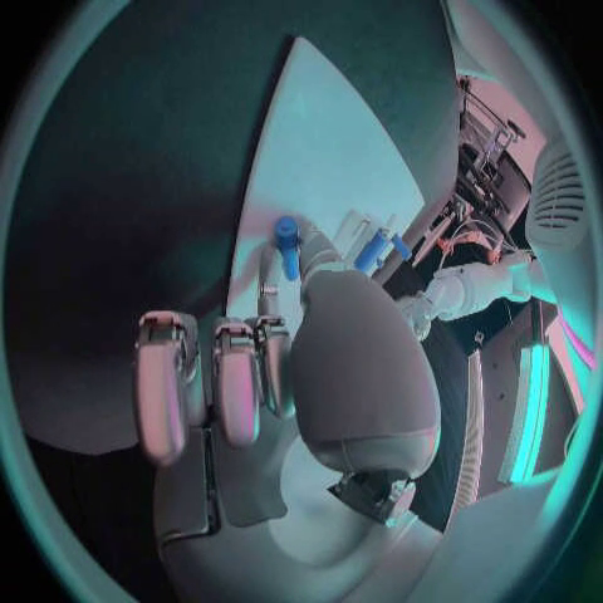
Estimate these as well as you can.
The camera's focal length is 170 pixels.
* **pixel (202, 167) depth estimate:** 6.1 cm
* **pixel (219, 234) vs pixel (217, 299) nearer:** Pixel (219, 234)
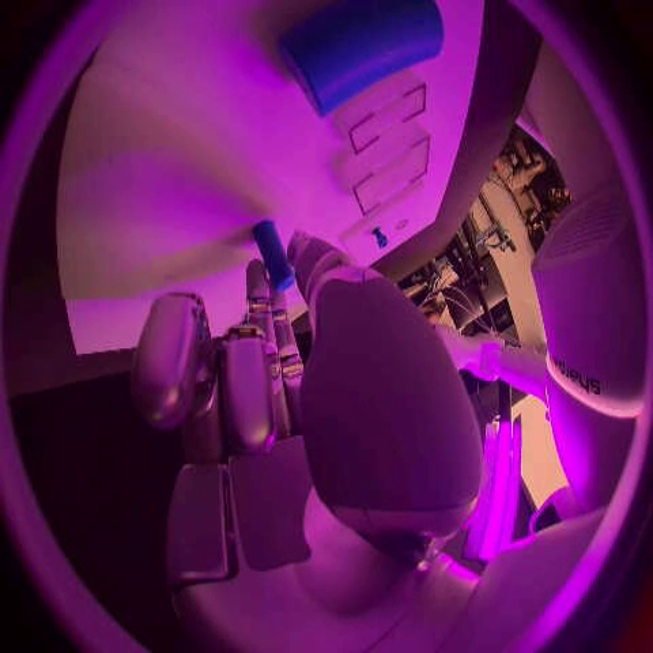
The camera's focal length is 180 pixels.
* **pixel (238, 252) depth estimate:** 13.5 cm
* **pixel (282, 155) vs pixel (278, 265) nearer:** Pixel (282, 155)
